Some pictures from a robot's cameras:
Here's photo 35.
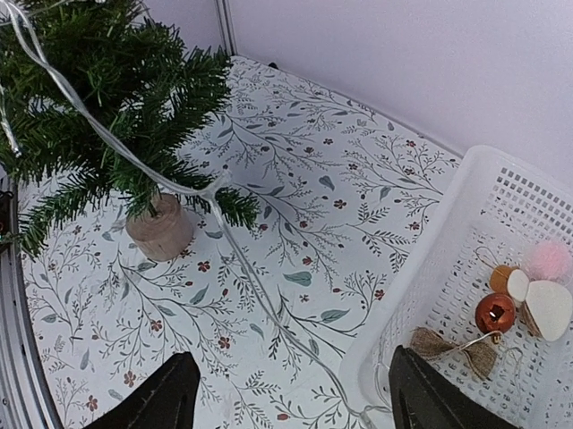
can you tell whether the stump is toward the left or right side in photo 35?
left
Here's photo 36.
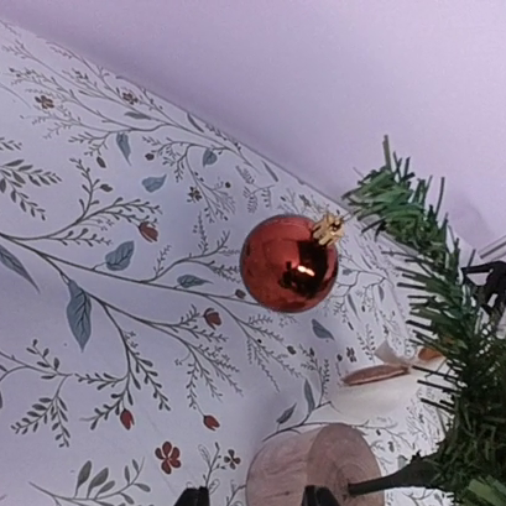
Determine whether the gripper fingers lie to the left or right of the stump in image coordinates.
left
